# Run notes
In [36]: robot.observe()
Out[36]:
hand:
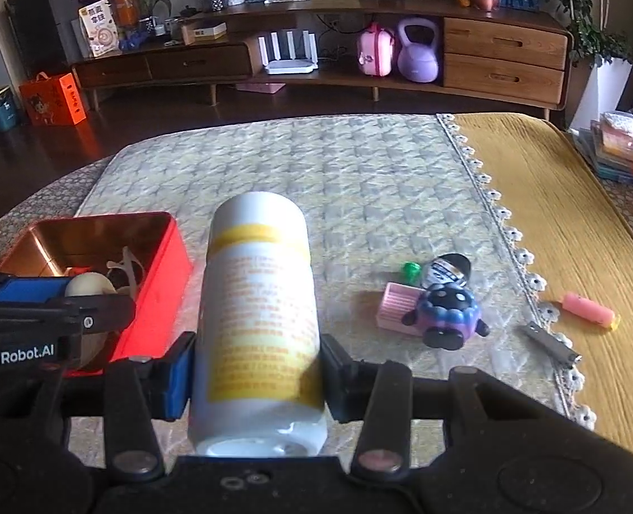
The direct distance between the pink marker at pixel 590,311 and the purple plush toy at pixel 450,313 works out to 15 centimetres.
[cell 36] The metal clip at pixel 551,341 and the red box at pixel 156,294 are 33 centimetres apart.
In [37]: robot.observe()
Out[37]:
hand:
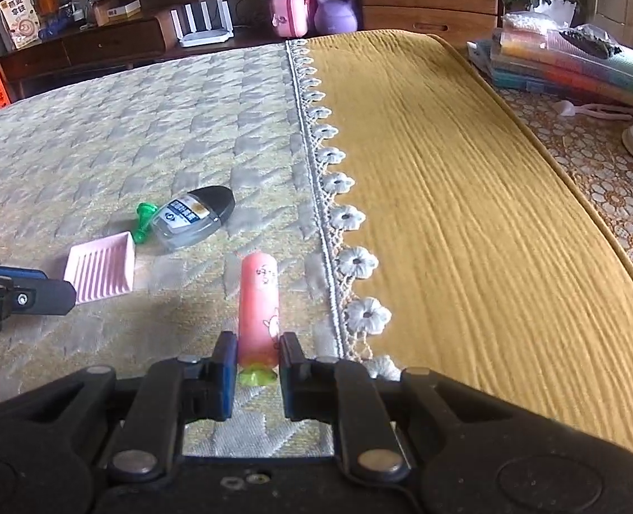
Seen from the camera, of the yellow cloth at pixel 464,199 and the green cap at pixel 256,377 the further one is the yellow cloth.
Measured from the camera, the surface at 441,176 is 27 centimetres away.
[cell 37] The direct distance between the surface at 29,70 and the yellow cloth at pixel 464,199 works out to 237 centimetres.
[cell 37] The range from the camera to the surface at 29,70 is 169 centimetres.
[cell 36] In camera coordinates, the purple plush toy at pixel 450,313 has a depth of 28 centimetres.
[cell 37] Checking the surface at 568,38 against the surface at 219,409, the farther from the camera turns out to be the surface at 568,38.
